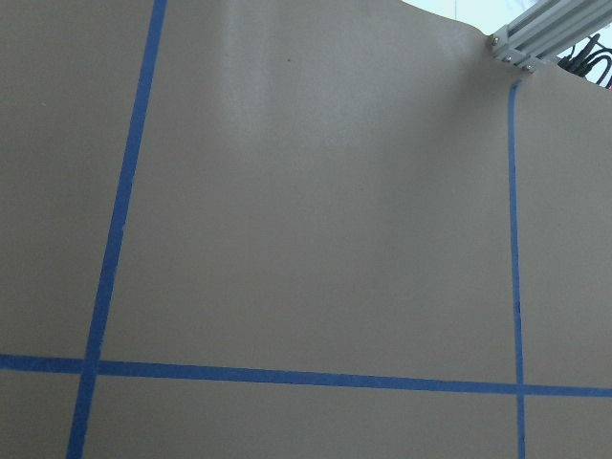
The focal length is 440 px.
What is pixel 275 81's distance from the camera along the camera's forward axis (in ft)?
1.341

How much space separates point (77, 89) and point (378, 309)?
308 millimetres

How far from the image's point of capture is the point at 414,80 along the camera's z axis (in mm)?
474

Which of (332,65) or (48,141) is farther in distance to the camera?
(332,65)

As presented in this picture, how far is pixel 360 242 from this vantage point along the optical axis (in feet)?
1.352

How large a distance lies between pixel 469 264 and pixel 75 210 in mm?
366

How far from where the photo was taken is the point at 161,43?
14.69 inches

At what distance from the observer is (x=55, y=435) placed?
294 mm

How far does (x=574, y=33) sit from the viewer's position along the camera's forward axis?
476 mm

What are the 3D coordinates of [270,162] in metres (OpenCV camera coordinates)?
(-0.032, -0.062, 0.392)

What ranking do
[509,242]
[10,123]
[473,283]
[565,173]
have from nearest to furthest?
[10,123] → [473,283] → [509,242] → [565,173]

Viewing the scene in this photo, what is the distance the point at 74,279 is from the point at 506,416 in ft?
1.351

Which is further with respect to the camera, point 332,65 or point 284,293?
point 332,65

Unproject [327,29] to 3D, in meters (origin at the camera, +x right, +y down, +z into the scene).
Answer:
(0.021, -0.202, 0.443)

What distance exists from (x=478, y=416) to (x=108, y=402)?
0.331 meters

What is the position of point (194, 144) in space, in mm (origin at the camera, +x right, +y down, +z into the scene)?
(-93, -72, 368)

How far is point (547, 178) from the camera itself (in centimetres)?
52.7

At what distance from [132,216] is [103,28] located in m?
0.156

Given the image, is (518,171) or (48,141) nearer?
(48,141)

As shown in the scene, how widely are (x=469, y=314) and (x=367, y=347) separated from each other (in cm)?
12.2

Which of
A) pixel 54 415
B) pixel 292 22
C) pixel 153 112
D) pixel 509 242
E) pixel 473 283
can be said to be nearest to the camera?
pixel 54 415

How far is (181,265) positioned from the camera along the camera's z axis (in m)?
0.346

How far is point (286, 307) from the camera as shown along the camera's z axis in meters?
0.373
